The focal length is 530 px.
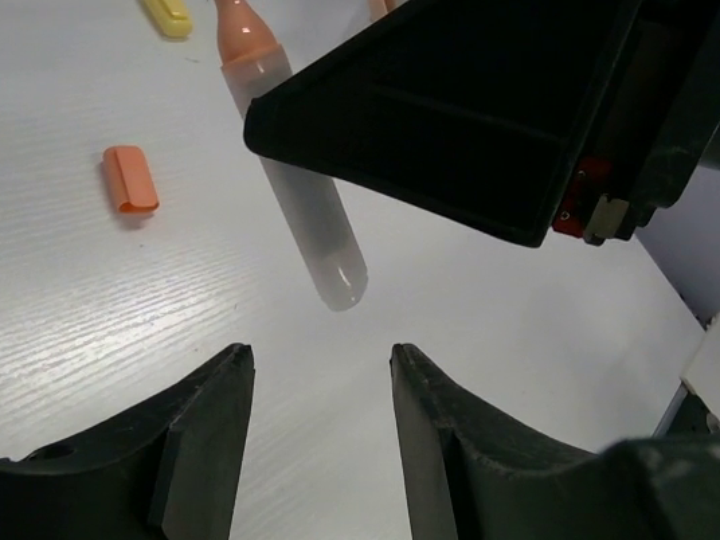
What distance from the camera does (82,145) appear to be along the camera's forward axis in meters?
0.298

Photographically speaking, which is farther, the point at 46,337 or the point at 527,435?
the point at 46,337

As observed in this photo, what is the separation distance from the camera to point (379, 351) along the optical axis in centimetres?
34.7

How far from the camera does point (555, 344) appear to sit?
45.8cm

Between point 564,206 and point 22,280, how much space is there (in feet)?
0.801

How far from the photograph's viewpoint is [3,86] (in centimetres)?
28.8

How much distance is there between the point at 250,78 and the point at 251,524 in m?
0.210

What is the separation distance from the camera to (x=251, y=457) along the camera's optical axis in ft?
0.872

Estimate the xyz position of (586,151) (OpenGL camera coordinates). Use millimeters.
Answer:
(49, 25, -116)

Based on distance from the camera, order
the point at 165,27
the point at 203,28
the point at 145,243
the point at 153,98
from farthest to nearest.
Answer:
the point at 203,28 → the point at 165,27 → the point at 153,98 → the point at 145,243

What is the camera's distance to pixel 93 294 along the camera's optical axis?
26.1cm

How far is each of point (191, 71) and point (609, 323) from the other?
1.446ft

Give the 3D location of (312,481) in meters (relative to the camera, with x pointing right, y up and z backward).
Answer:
(-0.026, -0.114, -0.277)

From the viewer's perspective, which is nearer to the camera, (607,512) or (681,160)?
(607,512)

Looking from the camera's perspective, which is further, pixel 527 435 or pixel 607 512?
pixel 527 435

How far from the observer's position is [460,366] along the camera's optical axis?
381mm

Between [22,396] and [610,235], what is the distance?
23.8 centimetres

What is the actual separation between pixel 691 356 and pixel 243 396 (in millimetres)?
607

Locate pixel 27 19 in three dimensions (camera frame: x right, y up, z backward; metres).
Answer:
(-0.203, 0.153, -0.318)

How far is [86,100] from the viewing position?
314mm

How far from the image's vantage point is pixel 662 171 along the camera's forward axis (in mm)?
108

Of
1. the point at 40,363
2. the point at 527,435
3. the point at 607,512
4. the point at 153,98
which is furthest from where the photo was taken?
the point at 153,98

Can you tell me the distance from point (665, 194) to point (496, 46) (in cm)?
4.6
